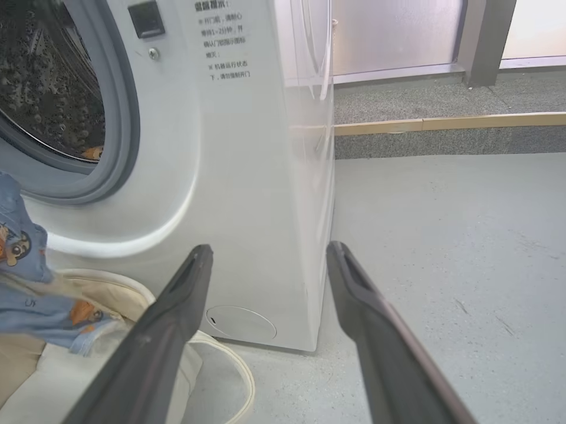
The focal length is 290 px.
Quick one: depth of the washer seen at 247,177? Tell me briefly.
24.8 cm or so.

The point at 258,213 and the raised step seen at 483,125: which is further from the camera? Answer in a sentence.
I'd go with the raised step seen at 483,125.

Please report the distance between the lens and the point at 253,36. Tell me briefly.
Approximately 17.6 cm.

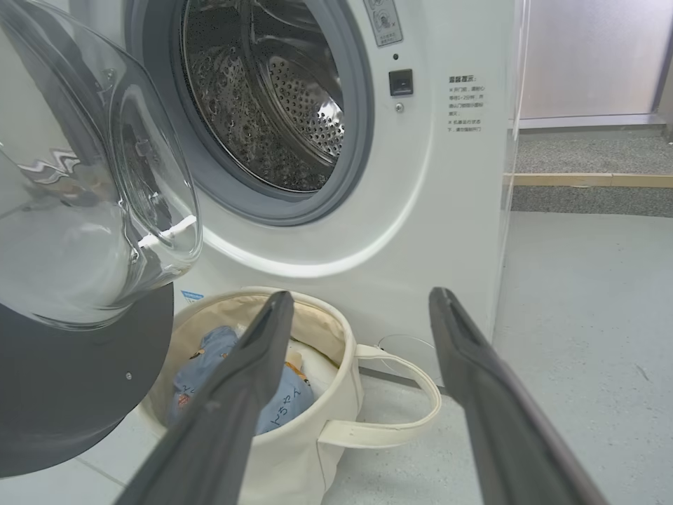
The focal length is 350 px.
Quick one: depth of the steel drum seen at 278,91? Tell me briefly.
74.1 cm or so.

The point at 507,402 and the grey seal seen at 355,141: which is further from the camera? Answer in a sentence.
I'd go with the grey seal seen at 355,141.

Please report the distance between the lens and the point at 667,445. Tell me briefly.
Approximately 42.1 cm.

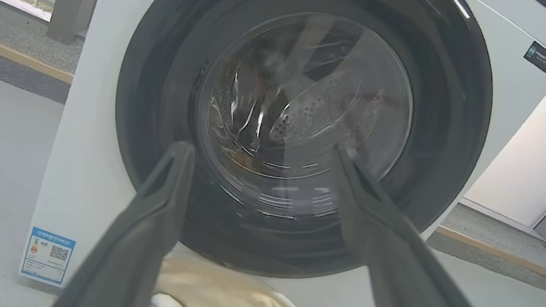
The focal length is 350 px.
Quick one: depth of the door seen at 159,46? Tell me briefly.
39.2 cm or so.

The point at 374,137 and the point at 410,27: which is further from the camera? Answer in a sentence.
I'd go with the point at 374,137.

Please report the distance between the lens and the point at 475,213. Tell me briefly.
Approximately 176.3 cm.

